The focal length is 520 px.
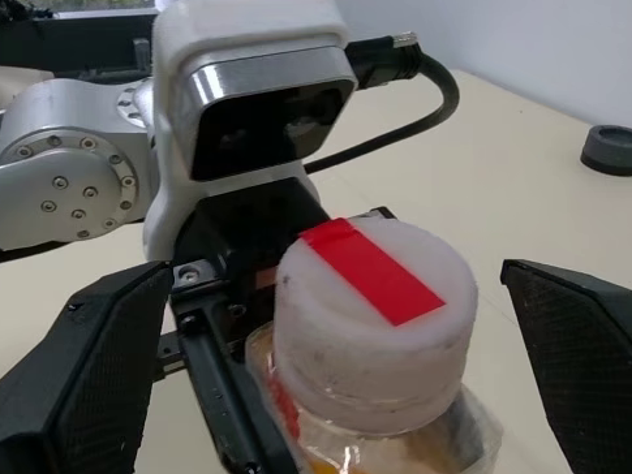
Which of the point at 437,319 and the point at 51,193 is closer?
the point at 437,319

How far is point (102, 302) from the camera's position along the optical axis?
76 millimetres

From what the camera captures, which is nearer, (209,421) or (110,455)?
(110,455)

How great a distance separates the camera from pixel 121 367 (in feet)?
0.25

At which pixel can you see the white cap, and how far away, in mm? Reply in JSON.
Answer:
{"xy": [370, 311], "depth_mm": 90}

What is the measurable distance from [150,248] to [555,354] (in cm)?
13.0

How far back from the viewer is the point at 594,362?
0.256 feet

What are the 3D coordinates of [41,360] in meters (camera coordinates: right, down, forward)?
(-0.036, 0.016, 0.065)

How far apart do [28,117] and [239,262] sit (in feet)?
0.36

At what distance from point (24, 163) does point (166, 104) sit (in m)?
0.09

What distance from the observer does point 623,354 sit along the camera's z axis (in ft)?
0.24

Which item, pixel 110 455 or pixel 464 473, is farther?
pixel 464 473

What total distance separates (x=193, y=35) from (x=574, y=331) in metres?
0.09

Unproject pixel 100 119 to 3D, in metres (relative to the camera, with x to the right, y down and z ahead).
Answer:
(-0.081, -0.044, 0.187)

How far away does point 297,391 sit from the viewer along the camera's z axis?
9.8 cm

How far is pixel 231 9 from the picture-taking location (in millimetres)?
113

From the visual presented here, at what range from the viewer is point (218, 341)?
0.13 meters

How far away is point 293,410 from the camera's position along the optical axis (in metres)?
0.10
